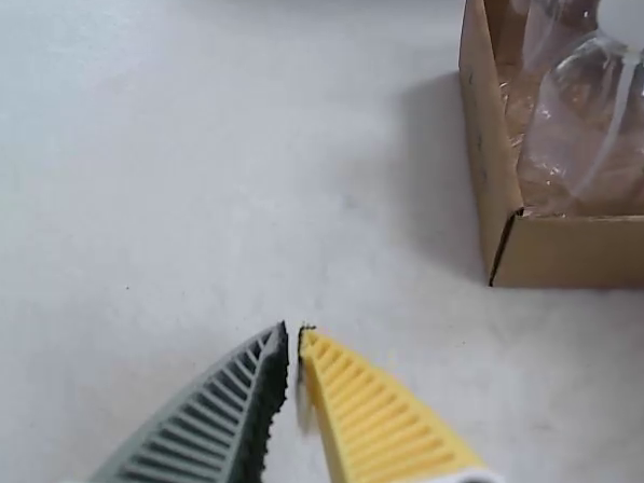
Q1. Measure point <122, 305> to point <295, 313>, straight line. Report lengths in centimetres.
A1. 7.8 cm

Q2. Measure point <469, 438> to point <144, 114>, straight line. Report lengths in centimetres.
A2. 24.7 cm

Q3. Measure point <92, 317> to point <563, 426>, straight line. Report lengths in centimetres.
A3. 19.4 cm

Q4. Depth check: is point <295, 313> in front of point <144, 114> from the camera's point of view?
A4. yes

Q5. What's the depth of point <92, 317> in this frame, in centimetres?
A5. 21.6 cm

